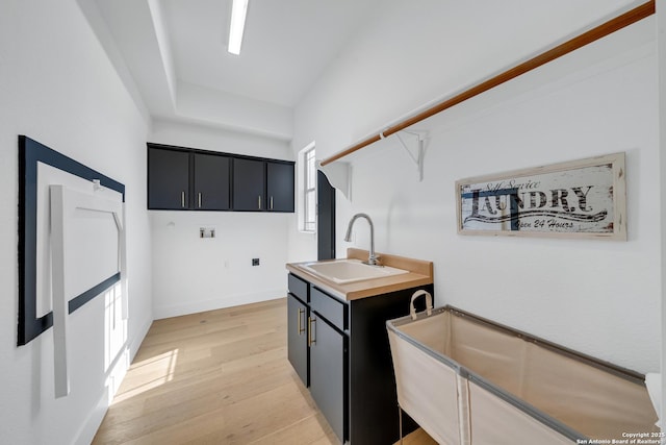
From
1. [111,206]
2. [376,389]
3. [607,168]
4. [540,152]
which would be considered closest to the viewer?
[607,168]

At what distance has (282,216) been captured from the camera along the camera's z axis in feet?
12.3

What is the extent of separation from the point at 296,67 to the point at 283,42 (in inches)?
14.5

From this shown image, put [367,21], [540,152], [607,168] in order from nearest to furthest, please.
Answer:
1. [607,168]
2. [540,152]
3. [367,21]

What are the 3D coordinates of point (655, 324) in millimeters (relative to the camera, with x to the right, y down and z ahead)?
(1011, 320, 750)

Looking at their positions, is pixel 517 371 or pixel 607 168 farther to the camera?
pixel 517 371

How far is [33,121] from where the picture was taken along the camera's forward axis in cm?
94

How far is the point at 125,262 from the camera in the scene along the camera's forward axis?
73.2 inches

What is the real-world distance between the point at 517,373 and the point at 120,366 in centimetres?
259

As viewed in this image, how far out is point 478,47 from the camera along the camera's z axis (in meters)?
1.23

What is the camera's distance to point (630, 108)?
78 cm

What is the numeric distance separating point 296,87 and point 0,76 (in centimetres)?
264

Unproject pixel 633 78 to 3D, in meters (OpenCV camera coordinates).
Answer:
(0.97, -0.46, 0.77)

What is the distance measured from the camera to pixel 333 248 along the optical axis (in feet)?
8.02

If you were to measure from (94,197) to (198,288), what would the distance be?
2.15 m

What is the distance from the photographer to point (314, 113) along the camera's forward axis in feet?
9.52

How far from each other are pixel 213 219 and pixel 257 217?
0.58m

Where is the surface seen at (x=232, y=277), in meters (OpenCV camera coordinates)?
(-1.43, 0.79, 3.41)

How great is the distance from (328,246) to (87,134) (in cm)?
194

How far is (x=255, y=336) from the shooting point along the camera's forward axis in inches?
100

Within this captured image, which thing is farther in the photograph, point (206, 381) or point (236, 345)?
point (236, 345)

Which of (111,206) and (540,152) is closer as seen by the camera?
(540,152)

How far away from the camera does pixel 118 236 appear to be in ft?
5.94
